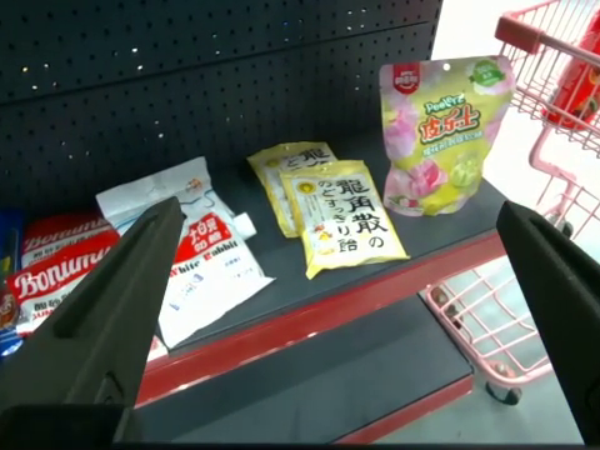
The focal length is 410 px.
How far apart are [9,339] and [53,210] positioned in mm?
208

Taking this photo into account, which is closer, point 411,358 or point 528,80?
point 528,80

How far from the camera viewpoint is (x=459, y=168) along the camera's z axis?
0.539m

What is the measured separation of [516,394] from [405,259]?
0.549 meters

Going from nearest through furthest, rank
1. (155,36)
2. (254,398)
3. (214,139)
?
(155,36) < (214,139) < (254,398)

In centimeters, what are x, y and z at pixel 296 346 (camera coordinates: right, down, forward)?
(-0.7, 25.9, 86.2)

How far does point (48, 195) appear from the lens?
0.571m

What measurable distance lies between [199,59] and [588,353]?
0.548m

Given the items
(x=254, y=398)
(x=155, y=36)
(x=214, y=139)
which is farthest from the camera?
(x=254, y=398)

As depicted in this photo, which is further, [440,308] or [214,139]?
[440,308]

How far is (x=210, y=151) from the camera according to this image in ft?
2.070

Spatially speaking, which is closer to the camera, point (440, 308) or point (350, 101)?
point (350, 101)

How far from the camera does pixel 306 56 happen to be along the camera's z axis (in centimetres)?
59.4

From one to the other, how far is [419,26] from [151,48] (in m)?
0.399

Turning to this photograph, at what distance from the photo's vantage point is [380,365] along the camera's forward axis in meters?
0.833

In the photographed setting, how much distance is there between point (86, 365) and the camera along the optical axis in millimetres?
74

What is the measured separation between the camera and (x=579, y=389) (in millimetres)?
88

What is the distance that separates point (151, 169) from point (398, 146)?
0.355 m

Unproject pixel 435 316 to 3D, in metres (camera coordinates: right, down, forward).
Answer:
(0.303, 0.206, 0.904)

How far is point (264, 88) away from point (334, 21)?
0.440 ft

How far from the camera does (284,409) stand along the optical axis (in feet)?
2.550

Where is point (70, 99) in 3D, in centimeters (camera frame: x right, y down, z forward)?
(-27.8, -15.2, 50.5)

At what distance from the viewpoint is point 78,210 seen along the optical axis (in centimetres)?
59.1
